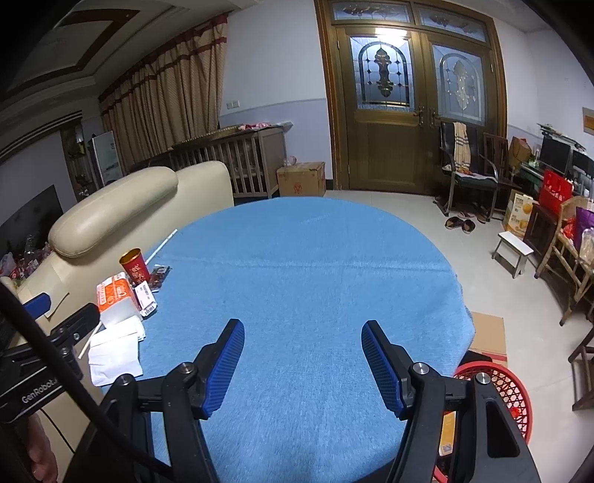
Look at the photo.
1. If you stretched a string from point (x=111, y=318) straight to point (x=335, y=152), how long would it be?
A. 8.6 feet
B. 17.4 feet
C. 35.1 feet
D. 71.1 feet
A.
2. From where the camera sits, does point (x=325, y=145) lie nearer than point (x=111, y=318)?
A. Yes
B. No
B.
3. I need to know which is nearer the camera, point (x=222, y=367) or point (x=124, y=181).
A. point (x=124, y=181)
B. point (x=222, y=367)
B.
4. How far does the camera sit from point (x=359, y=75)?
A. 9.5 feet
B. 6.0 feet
B.
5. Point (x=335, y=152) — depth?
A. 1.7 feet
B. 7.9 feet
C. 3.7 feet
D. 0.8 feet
B.
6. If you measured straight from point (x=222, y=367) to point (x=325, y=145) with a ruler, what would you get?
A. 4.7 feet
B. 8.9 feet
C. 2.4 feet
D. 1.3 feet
B.
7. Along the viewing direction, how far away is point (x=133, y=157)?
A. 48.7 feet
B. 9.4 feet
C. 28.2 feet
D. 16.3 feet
B.
